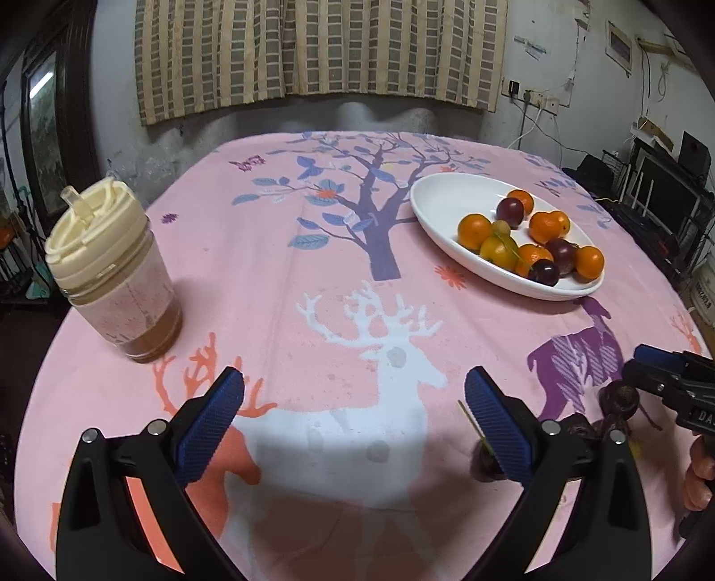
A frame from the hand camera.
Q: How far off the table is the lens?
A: 16.0 cm
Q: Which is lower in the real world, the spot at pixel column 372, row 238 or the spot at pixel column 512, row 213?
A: the spot at pixel column 372, row 238
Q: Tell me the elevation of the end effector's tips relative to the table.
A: 4.1 cm
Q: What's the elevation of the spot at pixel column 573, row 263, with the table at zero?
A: 2.8 cm
